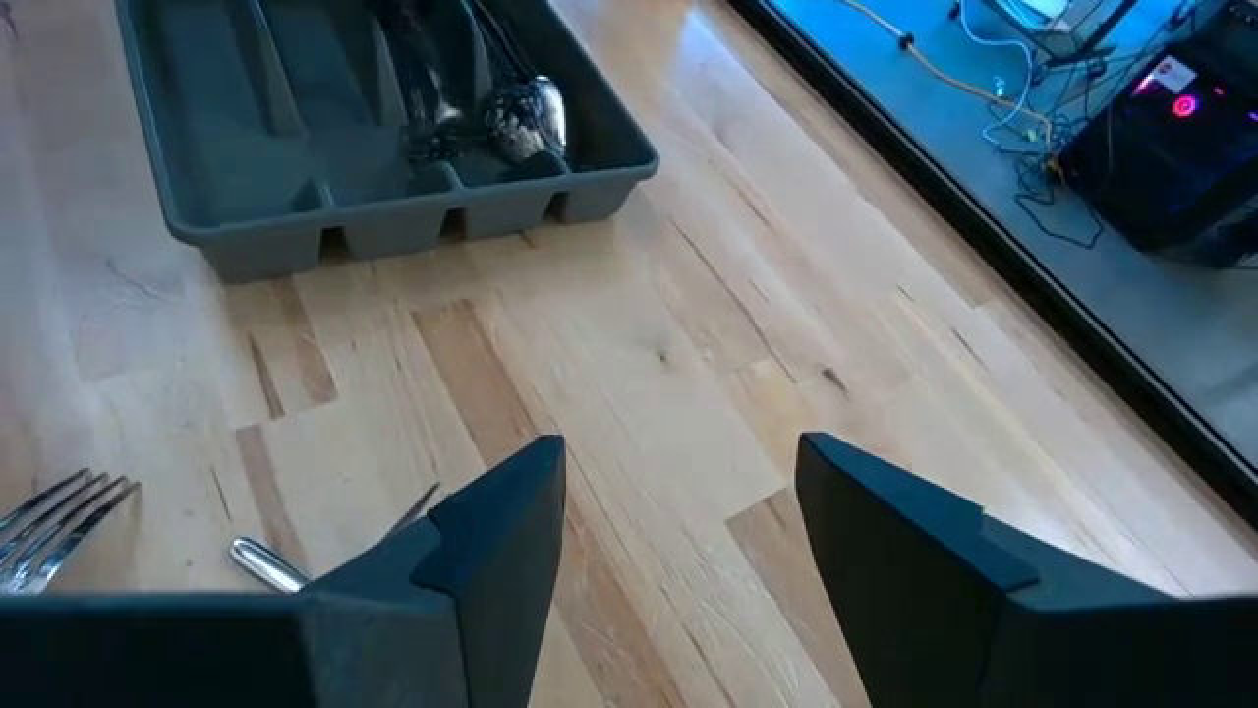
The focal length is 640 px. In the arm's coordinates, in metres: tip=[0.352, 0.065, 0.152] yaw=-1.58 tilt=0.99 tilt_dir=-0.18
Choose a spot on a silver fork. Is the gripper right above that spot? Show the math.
Silver fork: pixel (36, 549)
Going straight down, the gripper lands at: (549, 647)
Error right in the picture ~ -0.180 m
Error up in the picture ~ 0.022 m
Picture right, in the arm's axes = (cos(yaw), sin(yaw)) = (cos(-1.58), sin(-1.58)) = (-0.009, -1.000)
Picture up, in the arm's axes = (-sin(yaw), cos(yaw)) = (1.000, -0.009)
Move = error right * picture right + error up * picture up = -0.180 * (-0.009, -1.000) + 0.022 * (1.000, -0.009) = (0.024, 0.180) m
Goal = tip + move = (0.352, 0.065) + (0.024, 0.180) = (0.376, 0.245) m
Distance to move = sqrt(0.024**2 + 0.180**2) = 0.182 m
Lined up (within 0.02 m)? 0.182 >= 0.02, so no
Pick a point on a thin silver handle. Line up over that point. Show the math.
Thin silver handle: pixel (256, 557)
Going straight down, the gripper lands at: (549, 647)
Error right in the picture ~ -0.111 m
Error up in the picture ~ 0.025 m
Picture right, in the arm's axes = (cos(yaw), sin(yaw)) = (cos(-1.58), sin(-1.58)) = (-0.009, -1.000)
Picture up, in the arm's axes = (-sin(yaw), cos(yaw)) = (1.000, -0.009)
Move = error right * picture right + error up * picture up = -0.111 * (-0.009, -1.000) + 0.025 * (1.000, -0.009) = (0.026, 0.111) m
Goal = tip + move = (0.352, 0.065) + (0.026, 0.111) = (0.378, 0.176) m
Distance to move = sqrt(0.026**2 + 0.111**2) = 0.114 m
Already lined up (within 0.02 m)? 0.114 >= 0.02, so no
